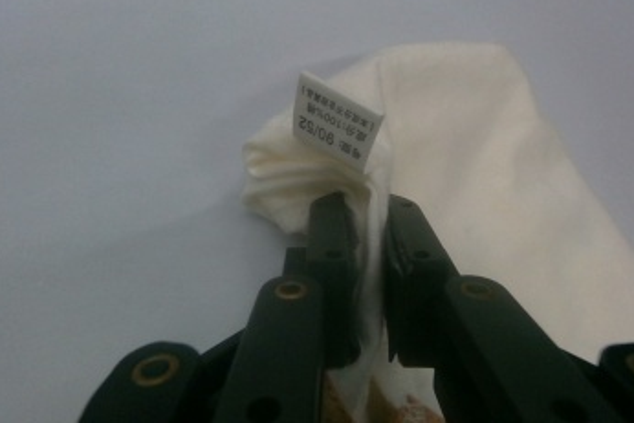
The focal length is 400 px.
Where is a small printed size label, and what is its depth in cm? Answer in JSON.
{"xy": [334, 123], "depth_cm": 8.6}
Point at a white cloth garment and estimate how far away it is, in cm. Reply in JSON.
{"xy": [470, 156], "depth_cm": 11.9}
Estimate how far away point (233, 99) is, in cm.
12.4
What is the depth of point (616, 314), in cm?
13.7
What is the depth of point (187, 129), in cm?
11.5
